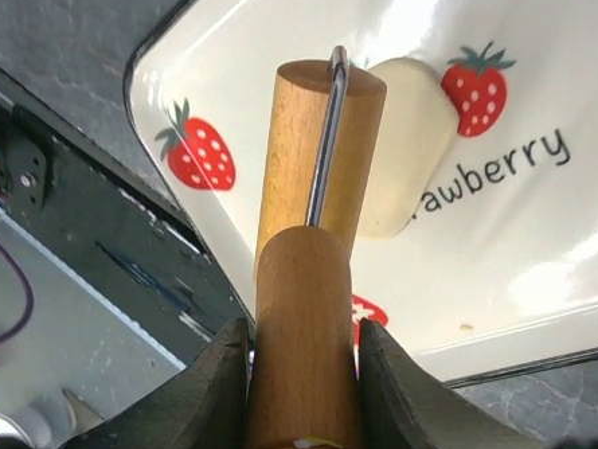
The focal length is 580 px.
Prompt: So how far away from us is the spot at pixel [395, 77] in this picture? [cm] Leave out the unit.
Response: 28.8

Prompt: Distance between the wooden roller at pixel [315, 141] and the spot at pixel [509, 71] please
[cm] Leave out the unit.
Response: 11.6

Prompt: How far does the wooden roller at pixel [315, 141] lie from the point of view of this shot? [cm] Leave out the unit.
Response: 20.2

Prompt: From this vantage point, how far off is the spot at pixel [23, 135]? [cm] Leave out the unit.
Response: 46.7

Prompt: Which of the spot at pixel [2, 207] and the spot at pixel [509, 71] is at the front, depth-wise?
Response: spot at pixel [509, 71]

